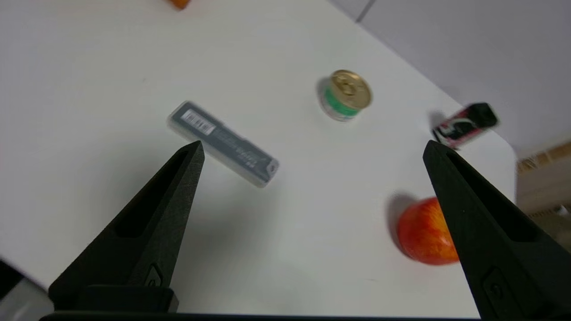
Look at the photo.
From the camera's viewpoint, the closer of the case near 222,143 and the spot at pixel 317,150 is the case near 222,143.
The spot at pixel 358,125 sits 16 inches from the camera.
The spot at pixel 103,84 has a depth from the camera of 12 inches.
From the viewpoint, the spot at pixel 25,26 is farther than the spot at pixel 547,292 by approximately 10 inches.
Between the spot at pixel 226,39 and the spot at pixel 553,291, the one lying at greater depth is the spot at pixel 226,39.
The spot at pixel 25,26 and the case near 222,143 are 9 inches apart.
